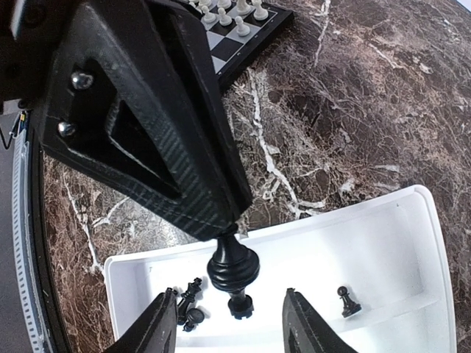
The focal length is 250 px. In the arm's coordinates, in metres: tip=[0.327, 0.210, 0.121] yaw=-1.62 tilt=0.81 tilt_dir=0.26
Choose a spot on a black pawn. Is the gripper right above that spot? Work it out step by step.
Black pawn: at (352, 308)
Spot straight below the gripper: (232, 302)
Gap right in the picture ≈ 0.064 m
Gap up in the picture ≈ -0.024 m
Picture right, in the arm's axes = (cos(yaw), sin(yaw)) = (cos(-1.62), sin(-1.62)) = (-0.049, -0.999)
Picture up, in the arm's axes = (-sin(yaw), cos(yaw)) = (0.999, -0.049)
Move = gap right × picture right + gap up × picture up = 0.064 × (-0.049, -0.999) + (-0.024) × (0.999, -0.049) = (-0.027, -0.063) m
Goal = tip + move = (0.327, 0.210) + (-0.027, -0.063) = (0.300, 0.147) m
Length of the move = √((-0.027)² + (-0.063)²) = 0.069 m
Lined up (within 0.02 m)? 0.069 ≥ 0.02, so no
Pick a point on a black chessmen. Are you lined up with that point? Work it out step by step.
Black chessmen: at (234, 264)
Spot straight below the gripper: (232, 302)
Gap right in the picture ≈ 0.006 m
Gap up in the picture ≈ 0.018 m
Picture right, in the arm's axes = (cos(yaw), sin(yaw)) = (cos(-1.62), sin(-1.62)) = (-0.049, -0.999)
Picture up, in the arm's axes = (-sin(yaw), cos(yaw)) = (0.999, -0.049)
Move = gap right × picture right + gap up × picture up = 0.006 × (-0.049, -0.999) + 0.018 × (0.999, -0.049) = (0.018, -0.007) m
Goal = tip + move = (0.327, 0.210) + (0.018, -0.007) = (0.345, 0.203) m
Length of the move = √(0.018² + (-0.007)²) = 0.019 m
Lined up (within 0.02 m)? 0.019 < 0.02, so yes
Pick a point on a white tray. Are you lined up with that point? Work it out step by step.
White tray: at (378, 246)
Spot straight below the gripper: (232, 302)
Gap right in the picture ≈ 0.089 m
Gap up in the picture ≈ 0.021 m
Picture right, in the arm's axes = (cos(yaw), sin(yaw)) = (cos(-1.62), sin(-1.62)) = (-0.049, -0.999)
Picture up, in the arm's axes = (-sin(yaw), cos(yaw)) = (0.999, -0.049)
Move = gap right × picture right + gap up × picture up = 0.089 × (-0.049, -0.999) + 0.021 × (0.999, -0.049) = (0.017, -0.090) m
Goal = tip + move = (0.327, 0.210) + (0.017, -0.090) = (0.344, 0.120) m
Length of the move = √(0.017² + (-0.090)²) = 0.092 m
Lined up (within 0.02 m)? 0.092 ≥ 0.02, so no
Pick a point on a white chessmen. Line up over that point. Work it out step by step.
White chessmen: at (243, 29)
Spot straight below the gripper: (232, 302)
Gap right in the picture ≈ -0.011 m (measured parallel to the ground, though from here the point appears right of the landing spot)
Gap up in the picture ≈ 0.264 m
Picture right, in the arm's axes = (cos(yaw), sin(yaw)) = (cos(-1.62), sin(-1.62)) = (-0.049, -0.999)
Picture up, in the arm's axes = (-sin(yaw), cos(yaw)) = (0.999, -0.049)
Move = gap right × picture right + gap up × picture up = -0.011 × (-0.049, -0.999) + 0.264 × (0.999, -0.049) = (0.264, -0.002) m
Goal = tip + move = (0.327, 0.210) + (0.264, -0.002) = (0.591, 0.208) m
Length of the move = √(0.264² + (-0.002)²) = 0.264 m
Lined up to begin with (within 0.02 m)? 0.264 ≥ 0.02, so no
